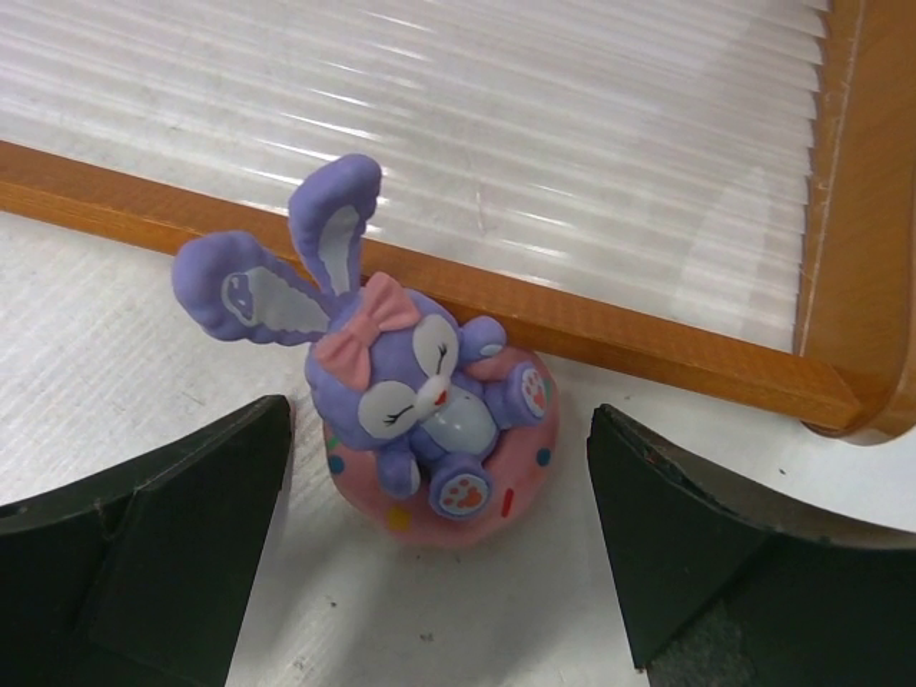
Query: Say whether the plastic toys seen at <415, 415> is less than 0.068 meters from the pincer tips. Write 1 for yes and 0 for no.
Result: 1
